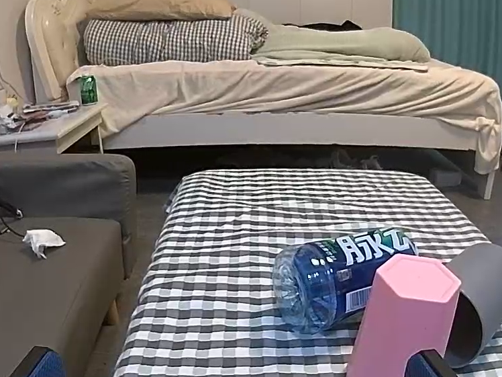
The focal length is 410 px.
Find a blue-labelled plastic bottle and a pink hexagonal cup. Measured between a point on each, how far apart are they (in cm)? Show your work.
Blue-labelled plastic bottle: at (321, 281), depth ≈ 28.9 cm
Pink hexagonal cup: at (411, 308), depth ≈ 20.7 cm
Difference across the image ≈ 3.4 cm
Depth difference = 28.9 − 20.7 = 8.2 cm
Total distance = √(difference across the image² + depth difference²) = √(3.4² + 8.2²) = 8.9 cm
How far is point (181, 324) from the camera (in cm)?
33.4
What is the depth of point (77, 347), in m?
0.674
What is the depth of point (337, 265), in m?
0.292
